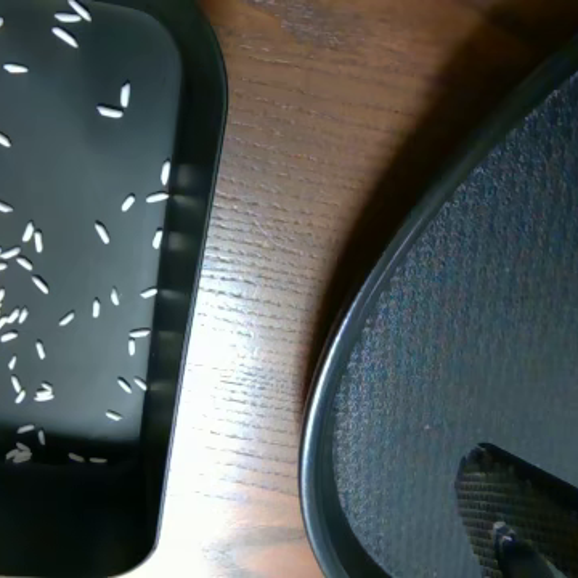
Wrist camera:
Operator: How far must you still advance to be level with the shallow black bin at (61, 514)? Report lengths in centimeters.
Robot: 6.5 cm
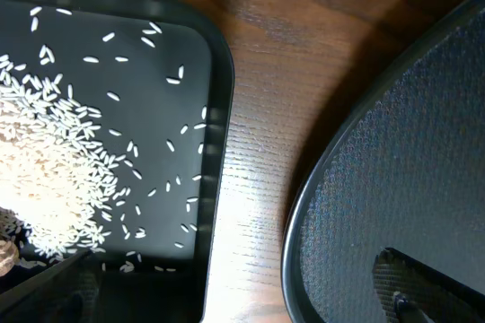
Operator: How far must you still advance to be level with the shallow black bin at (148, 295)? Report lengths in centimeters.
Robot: 6.6 cm
